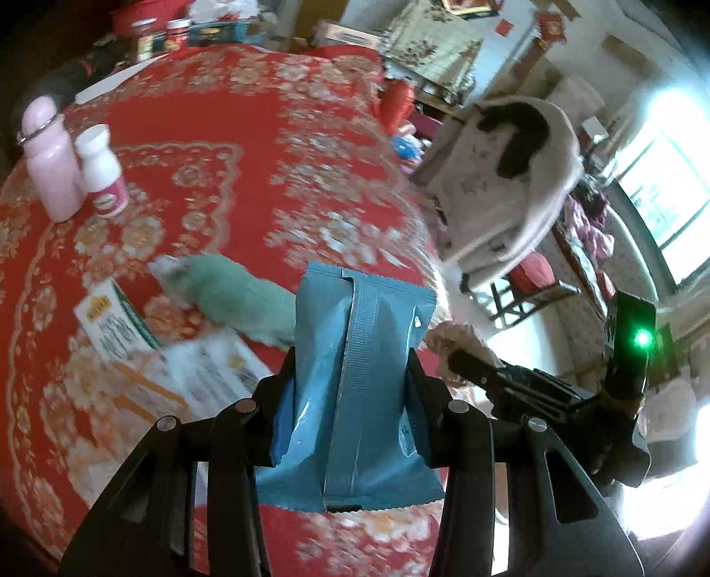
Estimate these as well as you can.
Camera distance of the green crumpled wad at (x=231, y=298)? about 18.7 centimetres
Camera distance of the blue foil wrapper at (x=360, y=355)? about 10.0 centimetres
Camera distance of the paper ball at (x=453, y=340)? about 20.0 centimetres
